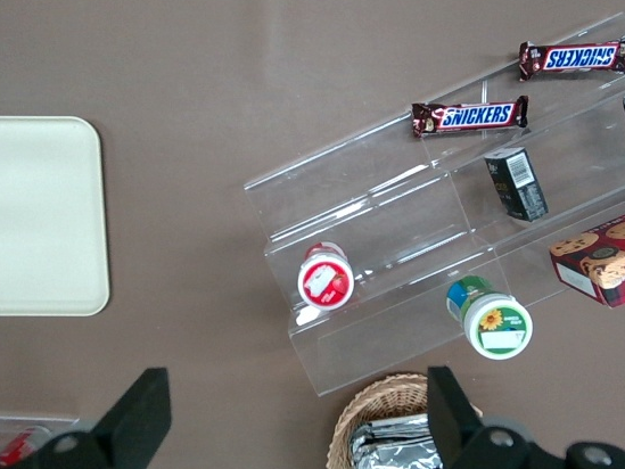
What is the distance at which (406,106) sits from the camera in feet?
1.836

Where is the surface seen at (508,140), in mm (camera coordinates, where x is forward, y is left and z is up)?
(536, -238, 114)

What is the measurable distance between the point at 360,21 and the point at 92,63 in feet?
1.100

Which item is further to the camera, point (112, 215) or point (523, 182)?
point (112, 215)

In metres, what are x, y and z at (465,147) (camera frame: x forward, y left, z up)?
(0.557, -0.192, 0.110)

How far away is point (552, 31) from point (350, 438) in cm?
57.3

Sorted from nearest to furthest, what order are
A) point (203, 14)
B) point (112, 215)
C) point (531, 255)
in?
point (531, 255)
point (203, 14)
point (112, 215)

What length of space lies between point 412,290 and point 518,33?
0.345 metres

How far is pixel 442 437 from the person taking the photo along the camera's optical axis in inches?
4.87

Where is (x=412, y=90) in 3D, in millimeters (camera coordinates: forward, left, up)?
(556, -126, 181)

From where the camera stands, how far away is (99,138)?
58.0cm

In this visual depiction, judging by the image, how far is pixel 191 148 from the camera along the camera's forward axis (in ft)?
1.903

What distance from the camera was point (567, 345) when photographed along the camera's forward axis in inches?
23.76

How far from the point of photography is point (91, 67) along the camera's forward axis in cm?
56.9

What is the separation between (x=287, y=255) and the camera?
559 mm

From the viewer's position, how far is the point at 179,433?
65.0cm

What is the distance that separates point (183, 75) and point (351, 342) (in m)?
0.384

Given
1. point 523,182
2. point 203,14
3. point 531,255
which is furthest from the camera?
point 203,14

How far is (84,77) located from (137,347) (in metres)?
0.356

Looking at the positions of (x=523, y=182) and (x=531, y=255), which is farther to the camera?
(x=531, y=255)

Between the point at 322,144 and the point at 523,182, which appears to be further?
the point at 322,144

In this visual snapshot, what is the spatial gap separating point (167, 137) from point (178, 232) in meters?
0.124

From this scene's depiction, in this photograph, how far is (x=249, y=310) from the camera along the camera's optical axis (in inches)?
24.20
